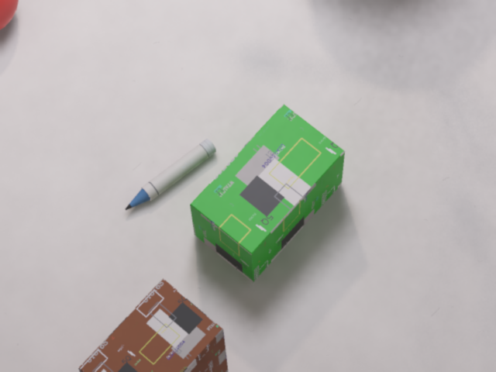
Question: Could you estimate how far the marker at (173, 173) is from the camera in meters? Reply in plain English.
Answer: The marker at (173, 173) has a depth from the camera of 1.41 m.

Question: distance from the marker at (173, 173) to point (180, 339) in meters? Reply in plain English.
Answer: distance from the marker at (173, 173) to point (180, 339) is roughly 0.24 m

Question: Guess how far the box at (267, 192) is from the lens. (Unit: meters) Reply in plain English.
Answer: From the lens, the box at (267, 192) is about 1.33 m away.

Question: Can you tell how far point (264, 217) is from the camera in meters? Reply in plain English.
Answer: Point (264, 217) appears at a camera distance of 1.33 m.

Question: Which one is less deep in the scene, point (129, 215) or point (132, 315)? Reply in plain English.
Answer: Depth-wise, of point (129, 215) and point (132, 315), the nearer is point (132, 315).

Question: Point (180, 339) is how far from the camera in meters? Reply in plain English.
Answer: Seen from the camera, point (180, 339) lies at a depth of 1.21 m.

